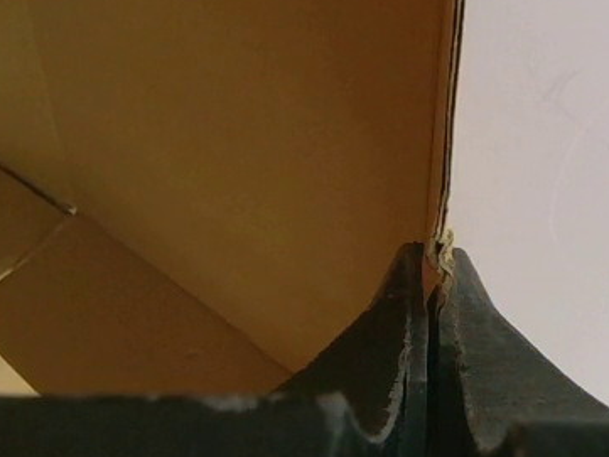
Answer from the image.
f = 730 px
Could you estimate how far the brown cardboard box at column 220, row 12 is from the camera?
approx. 17.4 cm
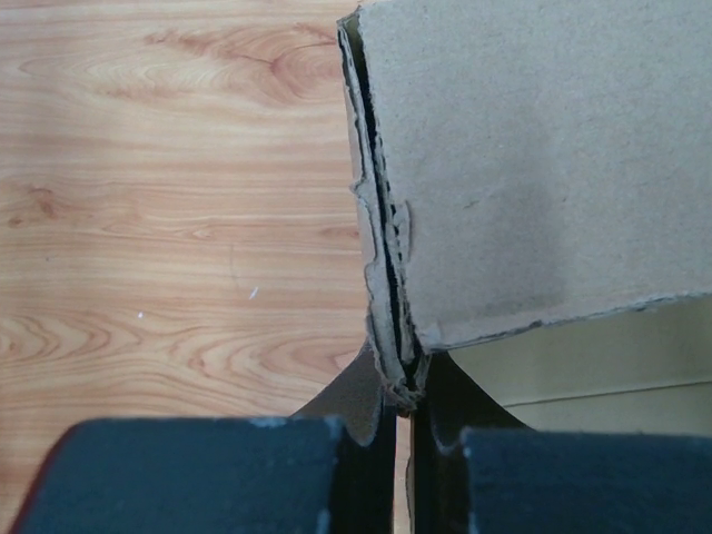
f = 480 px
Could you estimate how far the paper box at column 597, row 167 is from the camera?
approx. 6.4 cm
